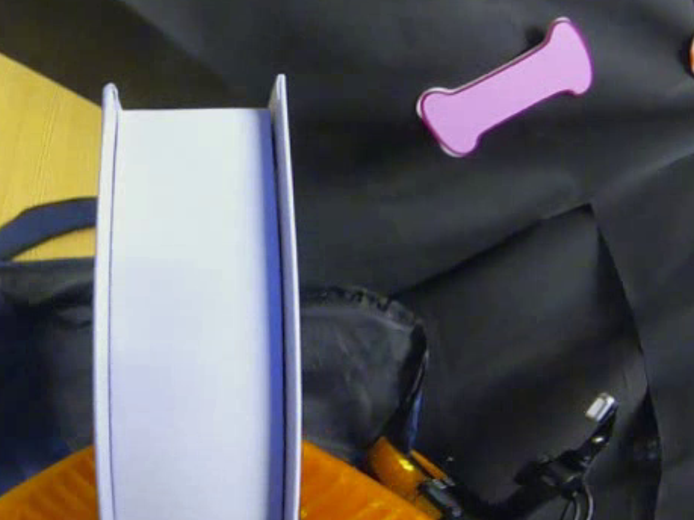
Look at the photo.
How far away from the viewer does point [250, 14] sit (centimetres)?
45.8
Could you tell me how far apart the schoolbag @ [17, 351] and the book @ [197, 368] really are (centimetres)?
32.0
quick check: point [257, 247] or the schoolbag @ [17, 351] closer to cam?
point [257, 247]
